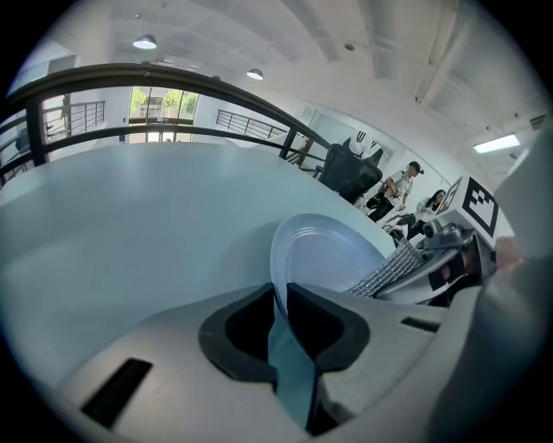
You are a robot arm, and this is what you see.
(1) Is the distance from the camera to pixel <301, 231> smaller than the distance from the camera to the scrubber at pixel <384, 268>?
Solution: nope
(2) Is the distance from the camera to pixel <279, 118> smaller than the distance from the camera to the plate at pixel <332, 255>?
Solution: nope
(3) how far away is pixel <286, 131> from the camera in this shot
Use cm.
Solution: 406.3 cm
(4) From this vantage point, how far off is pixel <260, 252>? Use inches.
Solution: 7.2 in
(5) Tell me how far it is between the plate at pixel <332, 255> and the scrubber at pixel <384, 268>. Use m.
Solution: 0.084 m
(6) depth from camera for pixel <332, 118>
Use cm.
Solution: 406.4 cm
